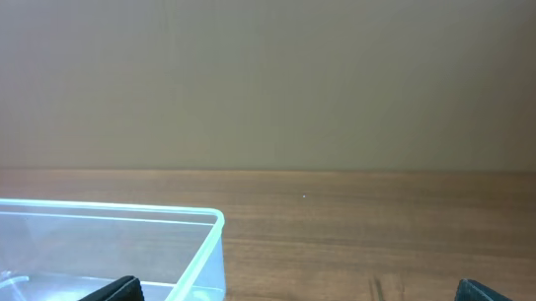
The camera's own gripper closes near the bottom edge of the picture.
To reach the container at column 64, row 246, the hand has to go left.
In camera coordinates, the container at column 64, row 246 has a depth of 36.1 cm.
